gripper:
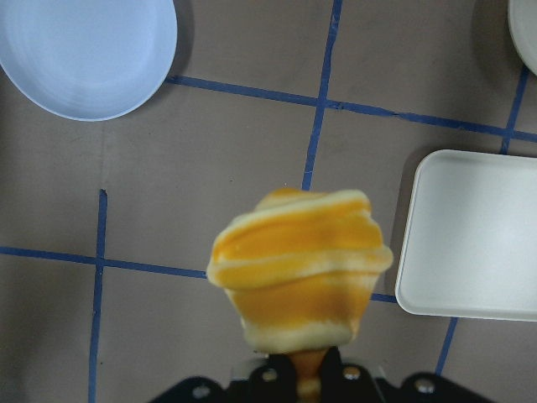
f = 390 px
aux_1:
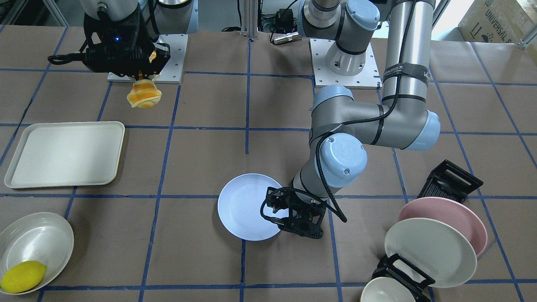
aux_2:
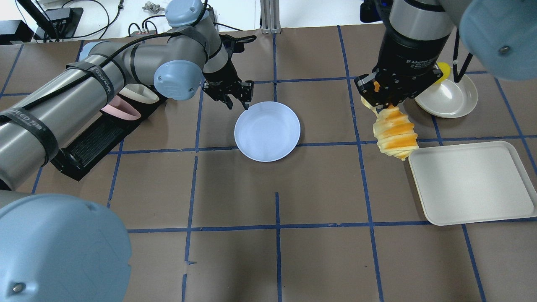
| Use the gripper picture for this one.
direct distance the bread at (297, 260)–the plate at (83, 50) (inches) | 17 |
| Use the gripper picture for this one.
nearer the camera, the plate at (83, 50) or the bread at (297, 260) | bread |
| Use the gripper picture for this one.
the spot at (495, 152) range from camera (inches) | 19 |
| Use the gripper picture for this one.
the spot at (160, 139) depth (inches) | 18 |
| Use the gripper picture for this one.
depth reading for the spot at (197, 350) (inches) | 21 |
